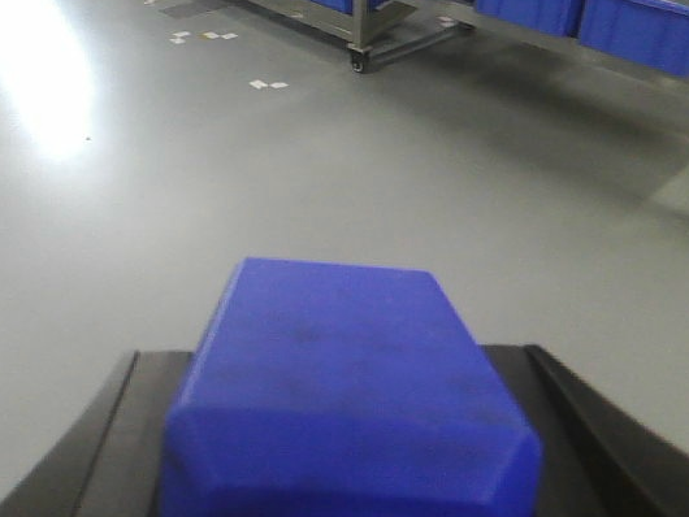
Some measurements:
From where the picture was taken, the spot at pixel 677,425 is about 4 ft away.
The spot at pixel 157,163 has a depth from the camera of 6 ft.
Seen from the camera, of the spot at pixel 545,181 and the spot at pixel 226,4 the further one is the spot at pixel 226,4.
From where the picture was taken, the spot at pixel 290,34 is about 9 ft away.
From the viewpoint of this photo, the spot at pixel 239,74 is 8 ft away.
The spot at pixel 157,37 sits 9 ft from the camera.
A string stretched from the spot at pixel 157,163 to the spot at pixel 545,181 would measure 4 ft.
